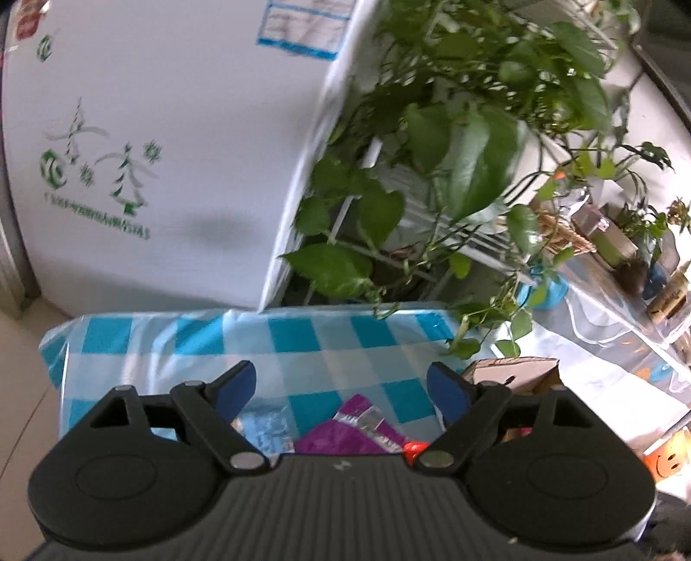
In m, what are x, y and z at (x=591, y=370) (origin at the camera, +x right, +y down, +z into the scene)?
(0.561, 0.182, 0.543)

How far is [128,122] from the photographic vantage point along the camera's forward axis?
0.234 m

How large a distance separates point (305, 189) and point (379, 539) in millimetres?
333

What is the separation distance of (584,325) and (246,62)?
0.648 m

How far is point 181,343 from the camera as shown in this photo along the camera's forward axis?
31.0 cm

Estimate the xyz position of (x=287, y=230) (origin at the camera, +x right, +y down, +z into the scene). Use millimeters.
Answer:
(-56, -61, 327)

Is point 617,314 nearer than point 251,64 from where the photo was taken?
No

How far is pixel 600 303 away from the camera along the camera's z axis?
0.444 m

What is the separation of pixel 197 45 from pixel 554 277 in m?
0.537

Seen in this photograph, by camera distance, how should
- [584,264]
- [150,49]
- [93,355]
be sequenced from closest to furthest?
1. [150,49]
2. [93,355]
3. [584,264]

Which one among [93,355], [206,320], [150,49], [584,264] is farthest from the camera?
[584,264]

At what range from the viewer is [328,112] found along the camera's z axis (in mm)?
260

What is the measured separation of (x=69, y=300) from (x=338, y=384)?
1.789 feet

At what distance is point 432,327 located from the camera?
0.477 metres

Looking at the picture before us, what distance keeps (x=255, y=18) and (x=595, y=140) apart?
2.524 ft

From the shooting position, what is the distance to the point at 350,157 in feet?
1.207

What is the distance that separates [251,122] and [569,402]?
0.275m

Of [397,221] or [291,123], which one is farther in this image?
[397,221]

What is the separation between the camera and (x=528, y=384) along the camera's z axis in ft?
1.255

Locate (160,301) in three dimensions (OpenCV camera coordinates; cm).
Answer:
(-25.0, 1.7, 39.4)

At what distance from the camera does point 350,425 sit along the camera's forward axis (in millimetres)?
278

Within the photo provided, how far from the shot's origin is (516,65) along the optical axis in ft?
0.560

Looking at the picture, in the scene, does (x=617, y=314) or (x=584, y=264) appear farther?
(x=584, y=264)
